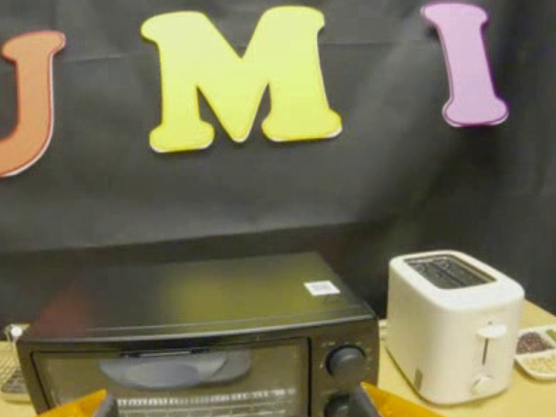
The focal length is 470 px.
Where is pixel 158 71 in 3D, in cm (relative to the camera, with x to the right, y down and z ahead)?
(-21.7, -29.5, 81.6)

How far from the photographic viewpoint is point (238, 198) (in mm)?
821

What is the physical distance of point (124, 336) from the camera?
1.221 ft

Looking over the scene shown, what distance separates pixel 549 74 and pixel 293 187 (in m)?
0.689

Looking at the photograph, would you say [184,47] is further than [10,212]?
Yes

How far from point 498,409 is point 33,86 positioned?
960 millimetres

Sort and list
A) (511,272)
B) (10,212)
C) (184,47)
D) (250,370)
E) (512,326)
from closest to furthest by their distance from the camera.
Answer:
(250,370) < (512,326) < (10,212) < (184,47) < (511,272)

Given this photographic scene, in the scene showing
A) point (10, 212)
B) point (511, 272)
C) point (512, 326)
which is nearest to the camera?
point (512, 326)

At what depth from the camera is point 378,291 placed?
0.868 metres

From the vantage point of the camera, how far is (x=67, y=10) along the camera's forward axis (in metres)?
0.781

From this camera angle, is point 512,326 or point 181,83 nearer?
point 512,326

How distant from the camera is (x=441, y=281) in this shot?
0.543 m

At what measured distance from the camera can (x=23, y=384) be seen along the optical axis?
544 mm

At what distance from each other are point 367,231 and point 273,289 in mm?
413

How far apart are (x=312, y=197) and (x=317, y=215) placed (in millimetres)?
39

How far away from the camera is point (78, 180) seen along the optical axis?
0.776 m

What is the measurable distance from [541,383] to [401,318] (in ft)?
0.768

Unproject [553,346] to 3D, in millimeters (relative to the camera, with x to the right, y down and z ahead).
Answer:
(416, 225, 576)

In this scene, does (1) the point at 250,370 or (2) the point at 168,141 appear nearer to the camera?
(1) the point at 250,370

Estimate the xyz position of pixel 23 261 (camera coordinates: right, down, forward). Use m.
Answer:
(-0.461, 0.107, 0.753)

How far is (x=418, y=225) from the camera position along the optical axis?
876 millimetres

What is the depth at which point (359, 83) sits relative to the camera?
86.5 centimetres

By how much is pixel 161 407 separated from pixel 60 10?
839mm
